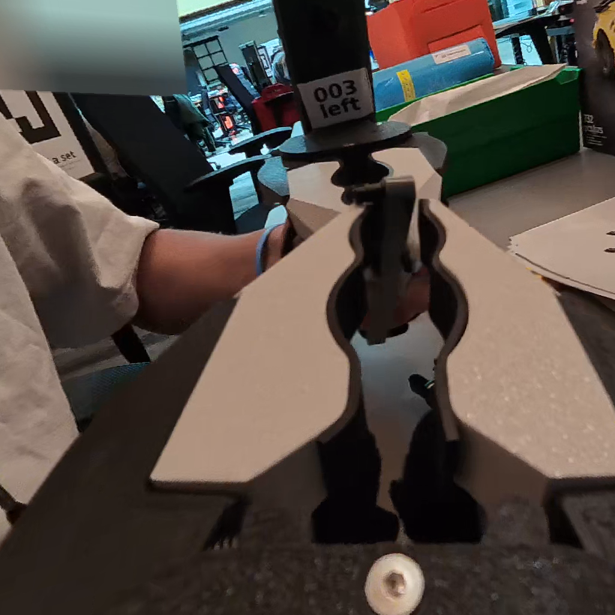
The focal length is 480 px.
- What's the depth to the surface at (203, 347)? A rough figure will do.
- 9 centimetres
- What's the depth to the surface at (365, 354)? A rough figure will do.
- 37 centimetres
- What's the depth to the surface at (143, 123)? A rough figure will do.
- 152 centimetres
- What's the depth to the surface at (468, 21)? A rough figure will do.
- 129 centimetres
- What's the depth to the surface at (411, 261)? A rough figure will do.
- 15 centimetres
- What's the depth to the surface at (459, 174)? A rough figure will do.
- 57 centimetres
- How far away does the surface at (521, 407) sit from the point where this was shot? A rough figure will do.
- 7 centimetres
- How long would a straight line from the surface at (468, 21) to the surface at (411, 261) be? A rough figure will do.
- 149 centimetres
